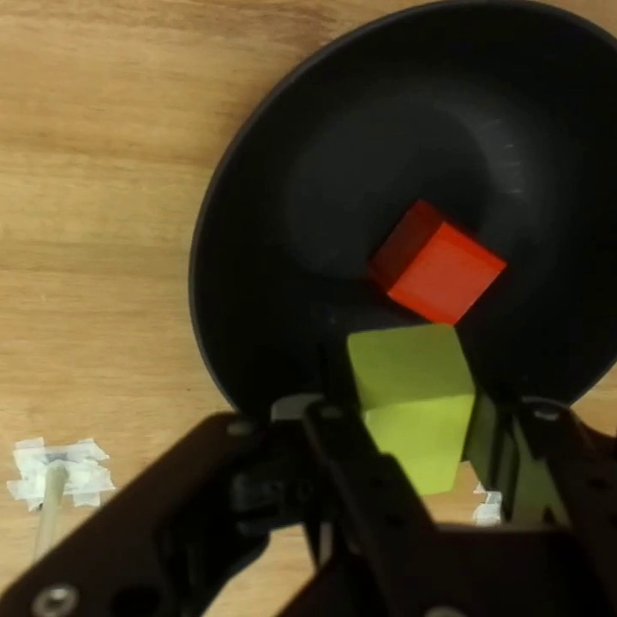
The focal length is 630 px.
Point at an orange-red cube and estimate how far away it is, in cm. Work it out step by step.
Position in the image: (435, 271)
Endpoints: (390, 234), (475, 301)
Span in the image = sqrt((475 - 390)**2 + (301 - 234)**2) = 108 px
True span ~ 4.4 cm
Depth = focal length * true span / span in the image = 630 * 4.4 / 108 = 25.7 cm
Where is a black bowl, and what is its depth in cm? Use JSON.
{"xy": [476, 108], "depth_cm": 24.3}
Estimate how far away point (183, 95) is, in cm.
23.2
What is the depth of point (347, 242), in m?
0.269
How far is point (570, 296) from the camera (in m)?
0.252
